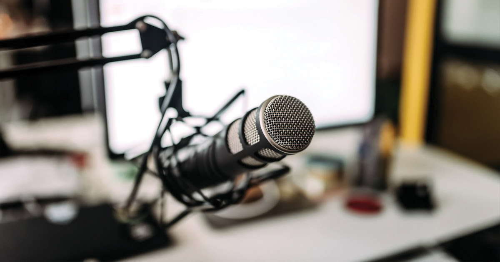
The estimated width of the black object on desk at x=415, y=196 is 6 cm.
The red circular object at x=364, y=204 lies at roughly 104 cm from the camera.
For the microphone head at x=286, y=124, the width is 6 cm.
